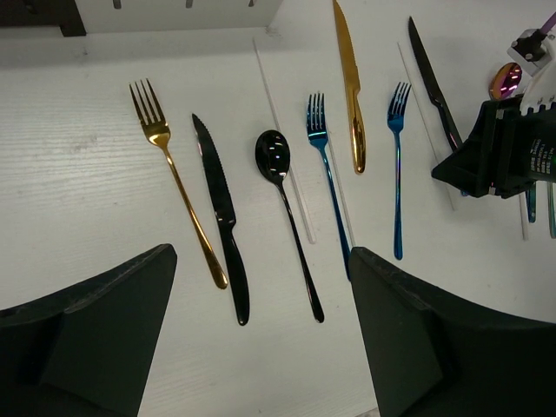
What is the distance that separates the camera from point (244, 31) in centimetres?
36.6

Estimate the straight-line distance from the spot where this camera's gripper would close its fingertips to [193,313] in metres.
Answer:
0.204

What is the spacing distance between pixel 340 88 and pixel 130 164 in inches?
9.83

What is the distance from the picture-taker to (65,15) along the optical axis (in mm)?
284

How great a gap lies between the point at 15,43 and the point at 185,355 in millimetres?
319

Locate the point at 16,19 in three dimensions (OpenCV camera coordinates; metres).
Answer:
(-0.214, -0.161, 0.279)

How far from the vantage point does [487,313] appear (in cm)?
7.5

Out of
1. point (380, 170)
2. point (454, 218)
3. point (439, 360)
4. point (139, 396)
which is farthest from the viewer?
point (454, 218)

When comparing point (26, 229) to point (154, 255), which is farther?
point (26, 229)

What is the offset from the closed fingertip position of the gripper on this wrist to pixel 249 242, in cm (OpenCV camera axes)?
(-2.0, 1.3, 19.8)

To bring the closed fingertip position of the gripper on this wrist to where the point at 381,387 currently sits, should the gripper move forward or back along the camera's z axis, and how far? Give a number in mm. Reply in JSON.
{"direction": "back", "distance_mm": 44}

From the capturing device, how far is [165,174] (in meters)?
0.327

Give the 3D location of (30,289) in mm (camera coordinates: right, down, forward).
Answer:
(-206, 64, 284)

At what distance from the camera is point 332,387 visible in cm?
36.1

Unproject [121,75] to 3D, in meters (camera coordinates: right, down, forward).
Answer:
(-0.147, -0.133, 0.322)

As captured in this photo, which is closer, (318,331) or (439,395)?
(439,395)

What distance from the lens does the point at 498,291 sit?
44.8 cm

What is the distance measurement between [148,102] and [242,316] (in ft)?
0.746

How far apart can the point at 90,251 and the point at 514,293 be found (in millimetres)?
521

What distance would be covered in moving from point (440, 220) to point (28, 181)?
446 mm

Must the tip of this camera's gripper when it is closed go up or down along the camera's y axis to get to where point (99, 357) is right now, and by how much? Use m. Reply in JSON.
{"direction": "down", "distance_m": 0.021}

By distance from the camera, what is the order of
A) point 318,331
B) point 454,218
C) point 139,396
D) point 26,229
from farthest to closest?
point 454,218 → point 318,331 → point 26,229 → point 139,396

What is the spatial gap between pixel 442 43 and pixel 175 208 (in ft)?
1.363

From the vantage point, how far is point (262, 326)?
344mm

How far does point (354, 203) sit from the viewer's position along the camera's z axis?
0.390 m

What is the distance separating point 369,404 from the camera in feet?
1.225

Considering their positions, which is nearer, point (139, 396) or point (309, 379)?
point (139, 396)
